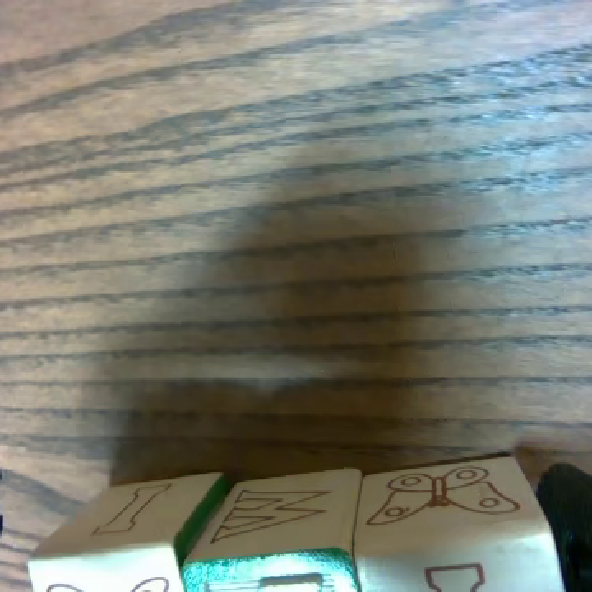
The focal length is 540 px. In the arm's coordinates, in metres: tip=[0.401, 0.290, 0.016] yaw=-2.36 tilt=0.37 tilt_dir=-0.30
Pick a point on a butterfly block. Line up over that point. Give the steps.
Butterfly block: pixel (453, 527)
Where the gripper would land: (280, 489)
Gap right in the picture ≈ 0.028 m
Gap up in the picture ≈ 0.002 m
Picture right, in the arm's axes = (cos(yaw), sin(yaw)) = (cos(-2.36), sin(-2.36)) = (-0.710, -0.704)
Picture up, in the arm's axes = (-sin(yaw), cos(yaw)) = (0.704, -0.710)
Move = gap right · picture right + gap up · picture up = 0.028 · (-0.710, -0.704) + 0.002 · (0.704, -0.710) = (-0.018, -0.021) m
New position = tip + move = (0.401, 0.290) + (-0.018, -0.021) = (0.383, 0.269) m
Length of the move = √((-0.018)² + (-0.021)²) = 0.028 m
Lined up before moving (within 0.02 m)? 0.028 ≥ 0.02, so no
